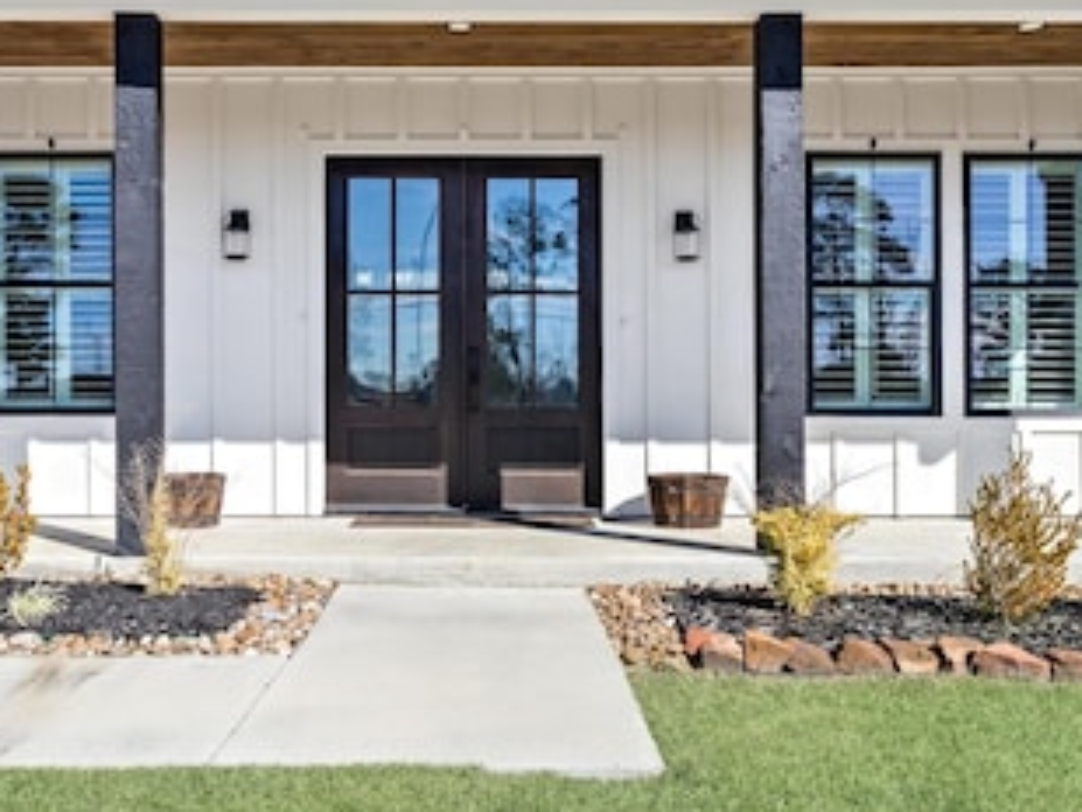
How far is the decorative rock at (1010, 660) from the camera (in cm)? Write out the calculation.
Opposite edges: (970, 657), (1050, 665)
Actual size ≈ 30.3 cm
Apparent size = √((1050 - 970)² + (665 - 657)²) = 80 px
Focal length ≈ 1230 px
Distance from the camera = focal length · actual size / apparent size = 1230 · 30.3 / 80 = 465.9 cm
